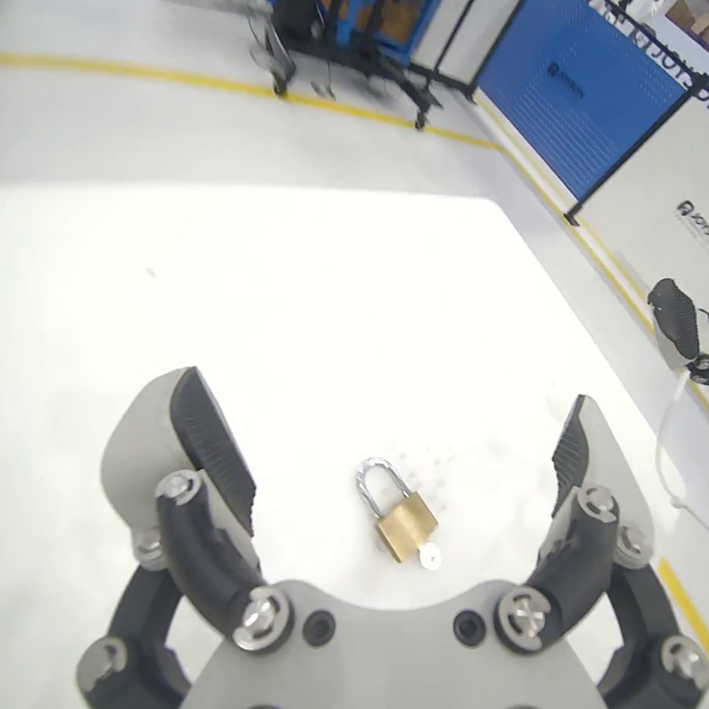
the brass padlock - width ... 44 millimetres
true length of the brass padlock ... 101 millimetres
